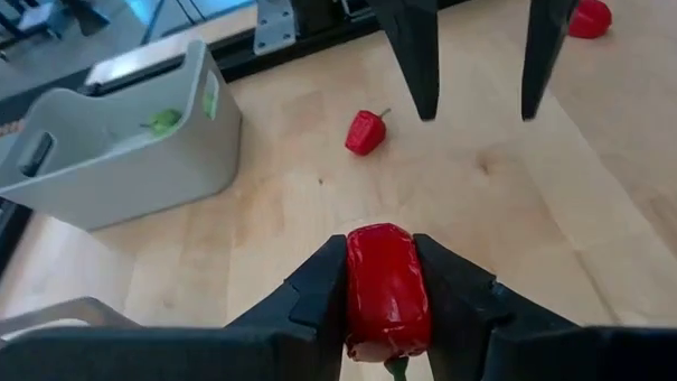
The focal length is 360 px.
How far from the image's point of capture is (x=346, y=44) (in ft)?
1.350

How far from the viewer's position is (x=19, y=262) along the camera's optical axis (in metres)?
0.368

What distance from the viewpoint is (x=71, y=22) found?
3495 millimetres

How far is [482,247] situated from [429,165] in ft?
0.259

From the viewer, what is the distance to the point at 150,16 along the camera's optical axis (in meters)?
3.015

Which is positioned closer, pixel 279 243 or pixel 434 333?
pixel 434 333

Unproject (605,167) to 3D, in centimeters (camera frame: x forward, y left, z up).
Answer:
(23.7, -18.0, 1.5)

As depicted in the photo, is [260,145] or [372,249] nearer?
[372,249]

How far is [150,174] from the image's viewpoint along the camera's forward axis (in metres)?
0.298

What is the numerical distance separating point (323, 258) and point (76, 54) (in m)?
3.792

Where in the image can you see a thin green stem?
[396,374]

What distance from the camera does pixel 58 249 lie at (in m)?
0.362

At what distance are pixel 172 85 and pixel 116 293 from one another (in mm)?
210

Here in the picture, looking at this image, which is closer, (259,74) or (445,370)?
(445,370)

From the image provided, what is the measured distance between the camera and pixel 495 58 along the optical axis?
326 millimetres

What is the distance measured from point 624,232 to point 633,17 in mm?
213

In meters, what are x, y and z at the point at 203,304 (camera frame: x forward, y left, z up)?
(0.275, 0.102, -0.086)

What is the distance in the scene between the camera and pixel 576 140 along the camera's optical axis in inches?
10.03
